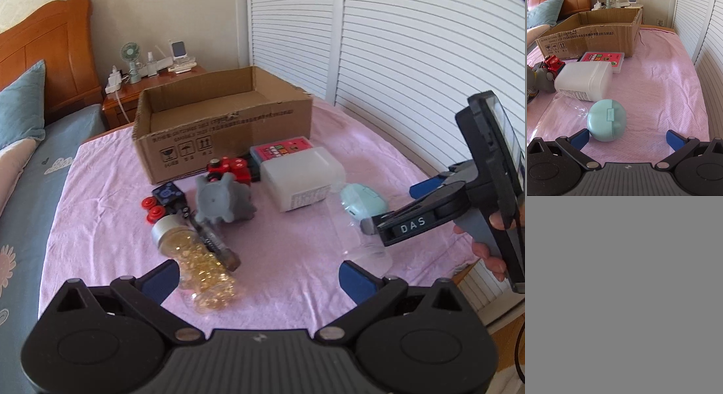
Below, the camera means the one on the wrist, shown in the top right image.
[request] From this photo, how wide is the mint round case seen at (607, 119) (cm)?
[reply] 4.9 cm
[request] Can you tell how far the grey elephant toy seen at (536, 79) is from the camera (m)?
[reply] 0.163 m
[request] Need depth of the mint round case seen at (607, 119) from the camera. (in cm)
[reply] 14.0 cm
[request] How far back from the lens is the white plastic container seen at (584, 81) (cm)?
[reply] 15.8 cm
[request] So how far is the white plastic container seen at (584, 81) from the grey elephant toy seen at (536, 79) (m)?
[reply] 0.103 m
